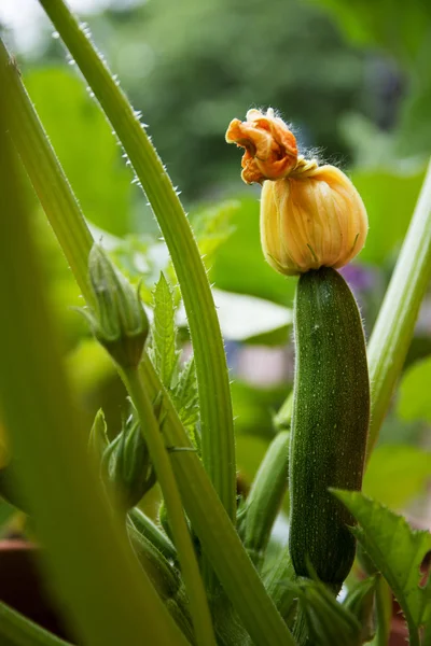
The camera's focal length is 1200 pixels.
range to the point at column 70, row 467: 33cm.
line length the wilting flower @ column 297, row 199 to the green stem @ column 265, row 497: 14cm.
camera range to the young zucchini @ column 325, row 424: 48cm.
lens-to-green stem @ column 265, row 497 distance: 54cm.
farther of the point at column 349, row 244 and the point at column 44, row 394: The point at column 349, row 244.
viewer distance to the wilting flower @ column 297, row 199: 49cm.
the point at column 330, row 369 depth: 49cm.
